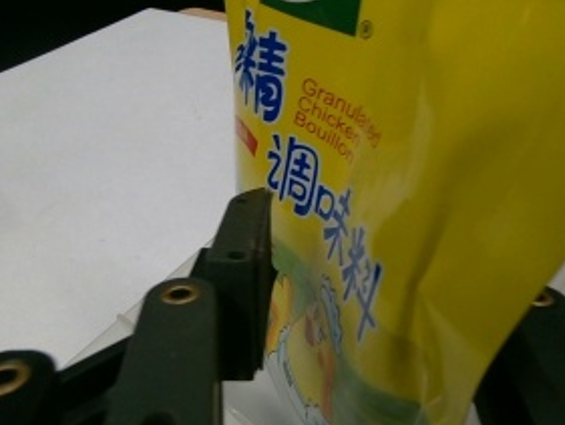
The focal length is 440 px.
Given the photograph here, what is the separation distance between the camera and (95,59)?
21.68 inches

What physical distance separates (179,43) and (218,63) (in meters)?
0.095

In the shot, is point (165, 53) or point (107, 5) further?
point (107, 5)

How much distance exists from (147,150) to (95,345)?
18.6 cm

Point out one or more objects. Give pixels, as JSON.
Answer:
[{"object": "pouch", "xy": [471, 119]}]

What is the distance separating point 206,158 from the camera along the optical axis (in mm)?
353

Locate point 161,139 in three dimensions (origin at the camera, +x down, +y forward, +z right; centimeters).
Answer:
(-6.3, 38.5, -10.5)

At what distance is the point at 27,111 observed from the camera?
0.467 meters

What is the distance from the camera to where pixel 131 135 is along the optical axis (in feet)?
1.301

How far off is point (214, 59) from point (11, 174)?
23.8 centimetres

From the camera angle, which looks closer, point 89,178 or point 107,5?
point 89,178

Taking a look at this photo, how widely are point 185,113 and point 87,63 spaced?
0.722ft

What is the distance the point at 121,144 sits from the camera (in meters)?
0.390

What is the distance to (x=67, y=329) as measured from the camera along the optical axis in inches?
9.87

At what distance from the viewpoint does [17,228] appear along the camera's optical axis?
0.325m

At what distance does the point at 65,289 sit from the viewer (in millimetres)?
273

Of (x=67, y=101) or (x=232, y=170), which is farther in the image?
(x=67, y=101)

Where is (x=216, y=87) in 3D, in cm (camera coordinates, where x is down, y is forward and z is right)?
(-12.6, 44.2, -6.7)
